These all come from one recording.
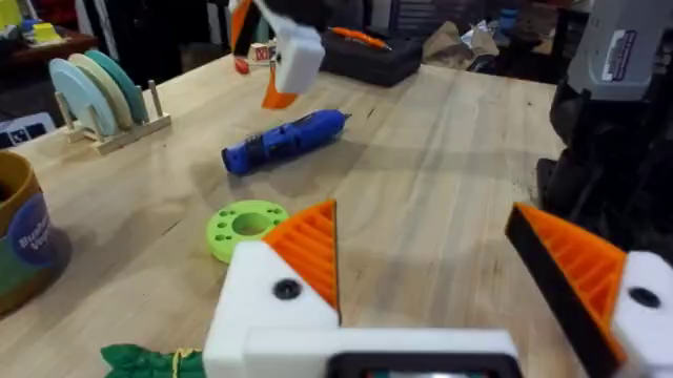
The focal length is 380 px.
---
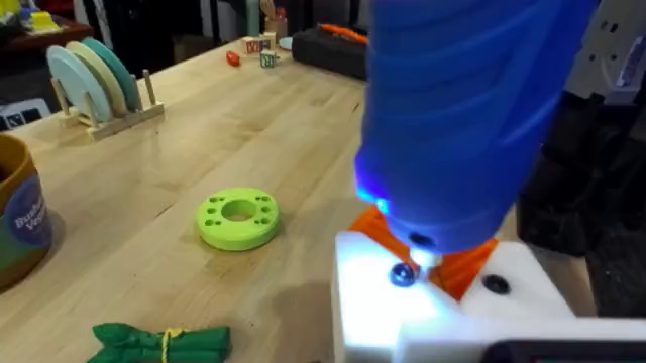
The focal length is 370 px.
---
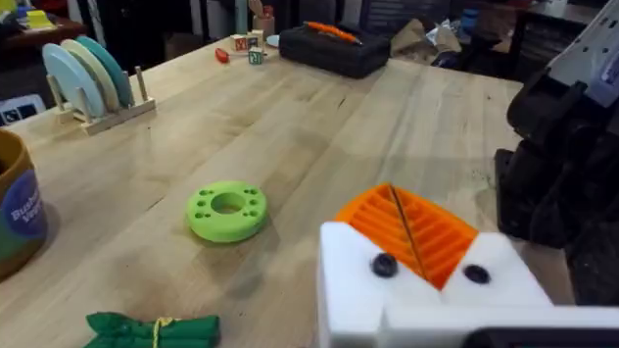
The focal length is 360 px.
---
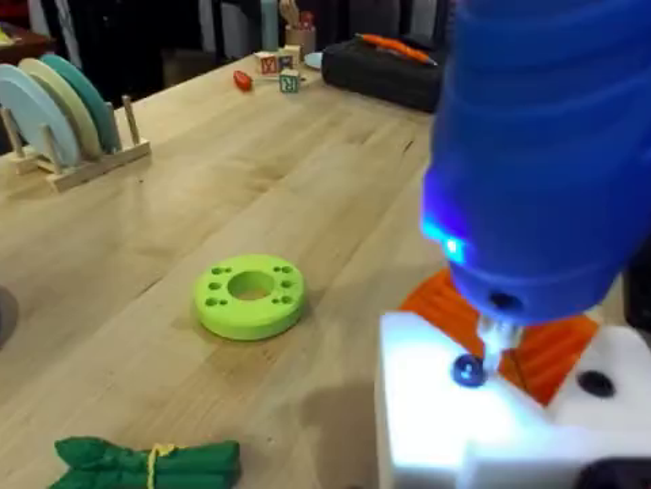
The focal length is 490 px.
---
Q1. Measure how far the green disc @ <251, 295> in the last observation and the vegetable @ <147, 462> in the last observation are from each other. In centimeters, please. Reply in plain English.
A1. About 16.2 centimetres, straight-line.

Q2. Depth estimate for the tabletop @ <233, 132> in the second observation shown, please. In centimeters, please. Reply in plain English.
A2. I'd say 58.0 centimetres.

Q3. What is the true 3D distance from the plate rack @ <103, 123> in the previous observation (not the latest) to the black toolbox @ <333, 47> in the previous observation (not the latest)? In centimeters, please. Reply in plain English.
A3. That's roughly 49.0 centimetres.

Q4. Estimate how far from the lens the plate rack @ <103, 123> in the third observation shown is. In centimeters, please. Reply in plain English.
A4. Close to 54.4 centimetres.

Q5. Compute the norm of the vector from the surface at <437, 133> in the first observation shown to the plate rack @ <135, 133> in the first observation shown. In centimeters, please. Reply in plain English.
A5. Estimated: 47.3 centimetres.

